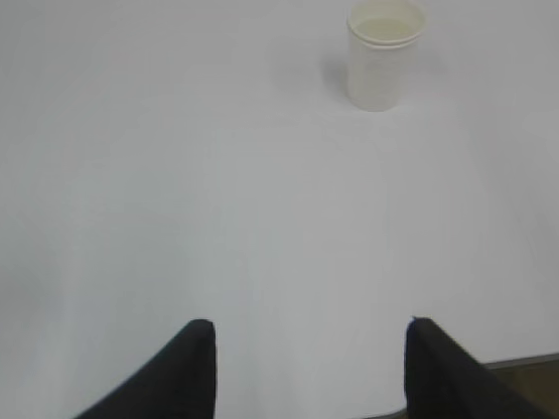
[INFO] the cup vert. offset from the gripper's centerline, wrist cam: up 5.8 cm
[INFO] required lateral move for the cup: right
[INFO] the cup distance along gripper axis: 35.0 cm
